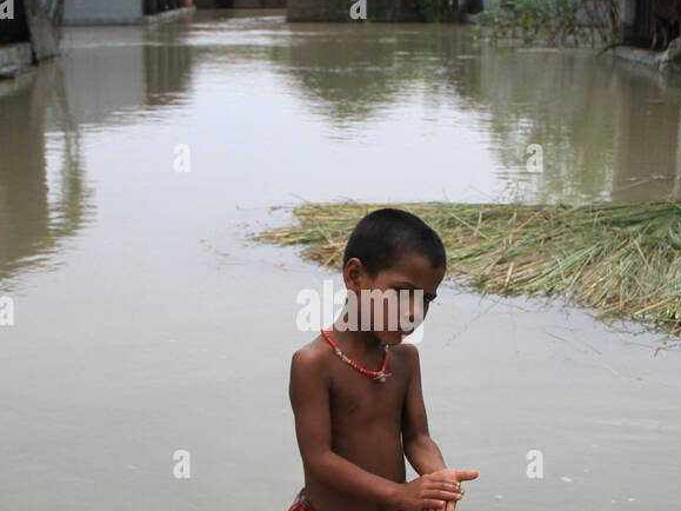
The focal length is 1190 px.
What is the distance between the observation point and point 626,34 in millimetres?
20883

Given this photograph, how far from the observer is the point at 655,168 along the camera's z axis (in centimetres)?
924

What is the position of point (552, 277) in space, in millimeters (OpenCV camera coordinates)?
(1037, 108, 5839)

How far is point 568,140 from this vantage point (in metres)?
10.7

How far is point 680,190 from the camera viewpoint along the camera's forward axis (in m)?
8.13

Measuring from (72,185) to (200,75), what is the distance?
8.68m

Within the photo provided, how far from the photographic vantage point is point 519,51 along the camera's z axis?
22.0 m

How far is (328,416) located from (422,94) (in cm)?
1202

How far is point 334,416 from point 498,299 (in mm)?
3037

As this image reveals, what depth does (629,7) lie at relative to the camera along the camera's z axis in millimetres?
20750

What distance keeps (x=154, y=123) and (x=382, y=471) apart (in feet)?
31.1

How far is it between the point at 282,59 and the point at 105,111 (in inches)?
291

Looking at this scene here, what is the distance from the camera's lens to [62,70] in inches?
703

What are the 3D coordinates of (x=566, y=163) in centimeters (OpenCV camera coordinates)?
(177, -72, 942)

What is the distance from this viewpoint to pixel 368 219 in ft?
8.70

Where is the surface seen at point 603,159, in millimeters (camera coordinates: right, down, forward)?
(2121, -764, 9674)

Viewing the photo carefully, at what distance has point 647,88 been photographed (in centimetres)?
1554
